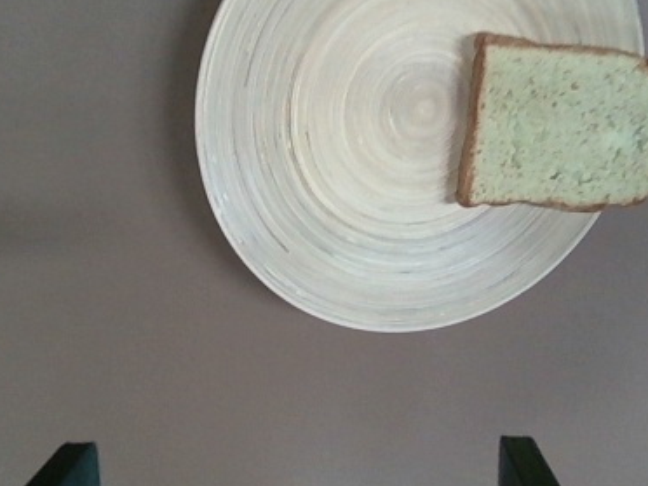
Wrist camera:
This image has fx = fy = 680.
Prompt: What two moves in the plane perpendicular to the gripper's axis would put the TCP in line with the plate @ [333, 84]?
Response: Go 2 mm right and 110 mm up.

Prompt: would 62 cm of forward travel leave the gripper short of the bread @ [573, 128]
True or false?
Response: False

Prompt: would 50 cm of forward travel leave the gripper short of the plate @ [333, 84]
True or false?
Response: False

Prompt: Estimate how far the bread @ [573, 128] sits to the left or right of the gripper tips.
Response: 162 mm right, approximately.

